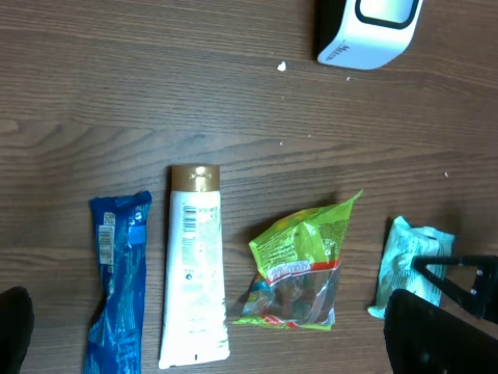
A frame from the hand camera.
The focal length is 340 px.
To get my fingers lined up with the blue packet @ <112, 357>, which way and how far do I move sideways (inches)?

3.5 left

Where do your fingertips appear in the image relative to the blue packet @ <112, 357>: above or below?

Above.

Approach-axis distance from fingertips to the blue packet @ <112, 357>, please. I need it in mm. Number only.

146

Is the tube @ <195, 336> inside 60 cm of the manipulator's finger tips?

Yes.

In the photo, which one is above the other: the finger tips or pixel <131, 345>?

The finger tips.

